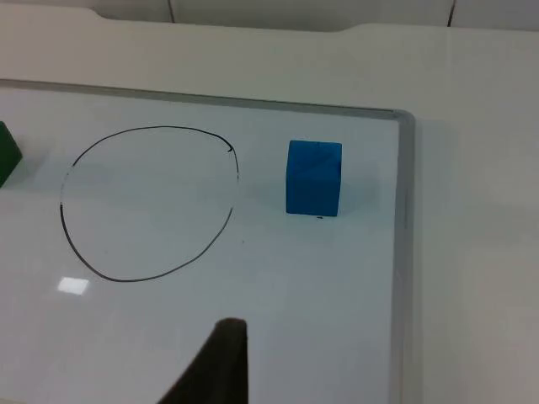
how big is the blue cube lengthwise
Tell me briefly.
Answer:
Around 0.07 metres long.
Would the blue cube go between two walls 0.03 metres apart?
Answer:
Nope.
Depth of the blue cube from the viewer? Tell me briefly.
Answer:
Roughly 0.45 metres from the viewpoint.
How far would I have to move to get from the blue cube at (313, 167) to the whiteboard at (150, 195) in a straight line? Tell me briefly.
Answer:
Roughly 0.17 metres in a straight line.
